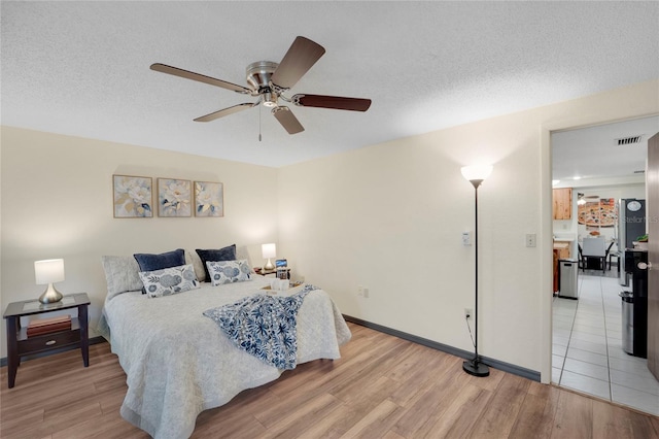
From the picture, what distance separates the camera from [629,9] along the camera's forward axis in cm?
136

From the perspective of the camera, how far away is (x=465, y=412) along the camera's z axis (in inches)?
84.5

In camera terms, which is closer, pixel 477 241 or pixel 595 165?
pixel 477 241

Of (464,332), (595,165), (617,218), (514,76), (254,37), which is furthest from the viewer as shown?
(617,218)

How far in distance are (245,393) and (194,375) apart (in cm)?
58

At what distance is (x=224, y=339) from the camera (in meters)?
2.23

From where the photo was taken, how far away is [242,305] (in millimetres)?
2469

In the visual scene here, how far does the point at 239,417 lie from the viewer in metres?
2.12

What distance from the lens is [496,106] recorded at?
8.25 ft

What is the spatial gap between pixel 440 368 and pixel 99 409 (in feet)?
9.28

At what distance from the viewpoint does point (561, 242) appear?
5.69 m

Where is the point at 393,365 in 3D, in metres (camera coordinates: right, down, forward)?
(0.62, 1.41, 2.86)

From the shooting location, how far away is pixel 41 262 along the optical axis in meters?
2.72

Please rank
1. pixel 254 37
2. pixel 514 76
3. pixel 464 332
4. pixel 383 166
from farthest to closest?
pixel 383 166, pixel 464 332, pixel 514 76, pixel 254 37

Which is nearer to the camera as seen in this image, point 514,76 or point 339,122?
point 514,76

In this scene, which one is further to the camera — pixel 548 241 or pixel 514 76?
pixel 548 241

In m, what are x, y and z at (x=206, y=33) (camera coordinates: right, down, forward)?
(-0.64, -0.96, 1.53)

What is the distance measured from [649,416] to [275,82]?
3301mm

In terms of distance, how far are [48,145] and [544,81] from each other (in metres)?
4.55

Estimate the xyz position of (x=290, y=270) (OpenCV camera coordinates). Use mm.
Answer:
(-647, 854, 4941)

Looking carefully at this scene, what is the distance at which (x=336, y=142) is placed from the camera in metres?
3.60

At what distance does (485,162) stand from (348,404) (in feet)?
8.04

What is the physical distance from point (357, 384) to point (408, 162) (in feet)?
7.64
